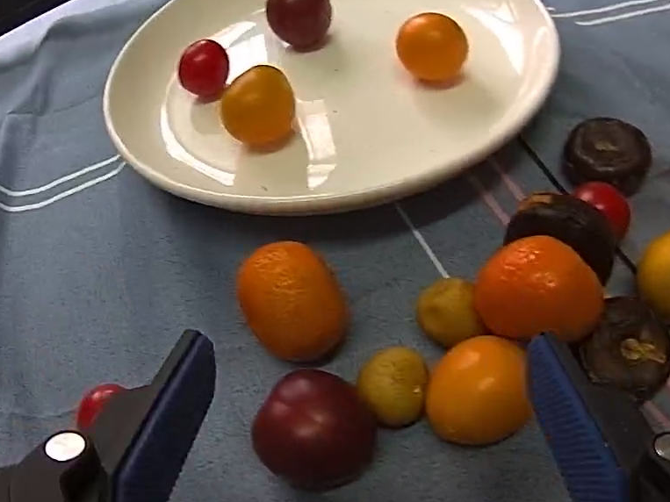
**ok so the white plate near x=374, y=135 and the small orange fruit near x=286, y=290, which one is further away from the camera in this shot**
white plate

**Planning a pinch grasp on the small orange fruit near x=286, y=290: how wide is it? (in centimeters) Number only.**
3.5

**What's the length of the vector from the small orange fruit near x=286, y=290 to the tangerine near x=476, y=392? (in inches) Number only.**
2.8

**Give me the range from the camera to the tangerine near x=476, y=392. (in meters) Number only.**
0.159

